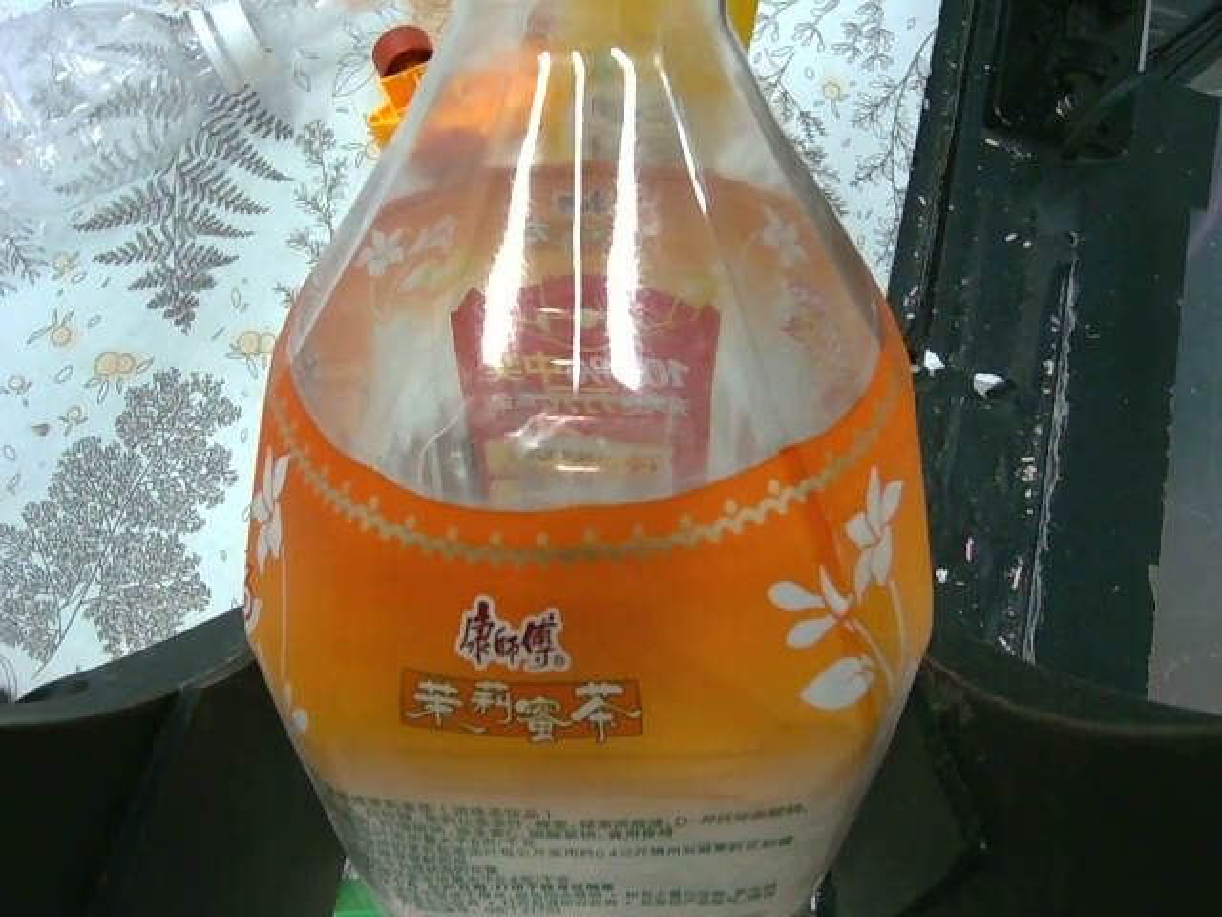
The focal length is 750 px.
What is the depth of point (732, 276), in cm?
7.3
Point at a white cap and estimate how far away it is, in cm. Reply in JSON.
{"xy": [235, 48], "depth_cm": 30.1}
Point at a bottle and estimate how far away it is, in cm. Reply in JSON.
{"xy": [587, 572], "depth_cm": 6.0}
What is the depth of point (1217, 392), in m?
0.346
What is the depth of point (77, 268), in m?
0.324
